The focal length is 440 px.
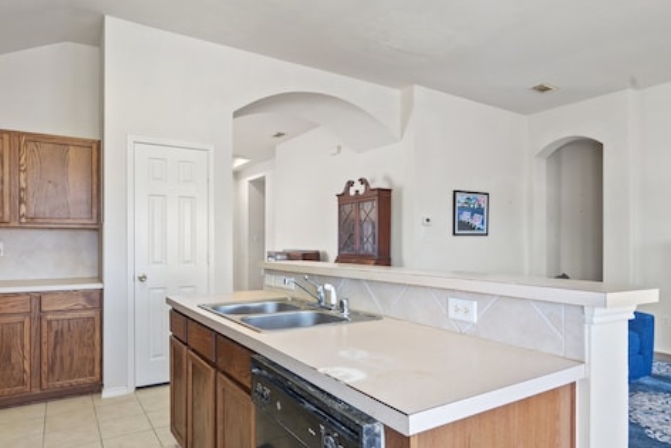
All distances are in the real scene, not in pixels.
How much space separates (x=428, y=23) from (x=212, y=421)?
3.30 m

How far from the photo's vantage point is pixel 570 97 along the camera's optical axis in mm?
5426

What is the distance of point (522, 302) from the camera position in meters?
1.41

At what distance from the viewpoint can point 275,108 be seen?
4930 mm

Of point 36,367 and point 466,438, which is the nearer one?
point 466,438

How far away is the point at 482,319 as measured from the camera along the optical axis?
154 cm

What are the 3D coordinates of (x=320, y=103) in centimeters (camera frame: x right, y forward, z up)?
(-17, 493, 132)

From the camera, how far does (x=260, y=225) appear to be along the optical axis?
9.55 metres

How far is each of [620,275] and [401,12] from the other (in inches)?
155

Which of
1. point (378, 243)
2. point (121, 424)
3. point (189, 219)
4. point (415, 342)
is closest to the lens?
point (415, 342)

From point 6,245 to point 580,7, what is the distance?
493 cm

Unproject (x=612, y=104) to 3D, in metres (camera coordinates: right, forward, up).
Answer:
(3.15, 5.27, 1.36)

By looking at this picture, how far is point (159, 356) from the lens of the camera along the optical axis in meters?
3.61

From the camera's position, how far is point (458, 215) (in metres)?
5.40

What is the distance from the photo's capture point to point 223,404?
1.72 meters

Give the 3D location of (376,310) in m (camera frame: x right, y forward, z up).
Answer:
(0.18, 2.02, -0.40)

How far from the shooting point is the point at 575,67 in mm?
4564

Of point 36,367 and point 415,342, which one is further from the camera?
point 36,367

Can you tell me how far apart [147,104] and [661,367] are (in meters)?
5.34

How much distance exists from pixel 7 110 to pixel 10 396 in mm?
2366

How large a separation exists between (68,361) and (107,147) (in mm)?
1683

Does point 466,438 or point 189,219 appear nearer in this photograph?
point 466,438

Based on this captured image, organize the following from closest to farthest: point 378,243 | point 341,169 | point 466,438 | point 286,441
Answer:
point 466,438 → point 286,441 → point 378,243 → point 341,169
